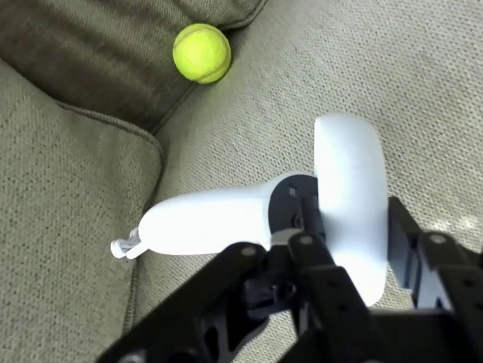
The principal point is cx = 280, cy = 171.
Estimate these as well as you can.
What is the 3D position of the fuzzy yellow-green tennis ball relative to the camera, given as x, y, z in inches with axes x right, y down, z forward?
(-3.2, -4.8, 16.1)

